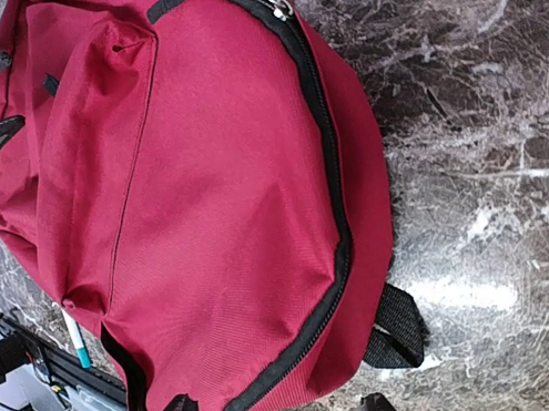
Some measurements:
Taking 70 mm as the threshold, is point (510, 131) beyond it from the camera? Yes
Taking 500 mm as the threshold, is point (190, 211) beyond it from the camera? No
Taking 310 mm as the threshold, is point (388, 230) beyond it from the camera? No
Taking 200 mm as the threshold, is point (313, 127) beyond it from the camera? No
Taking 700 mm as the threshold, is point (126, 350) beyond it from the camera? No
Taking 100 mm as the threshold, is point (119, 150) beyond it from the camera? Yes
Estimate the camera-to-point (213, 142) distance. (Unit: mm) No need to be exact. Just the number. 186
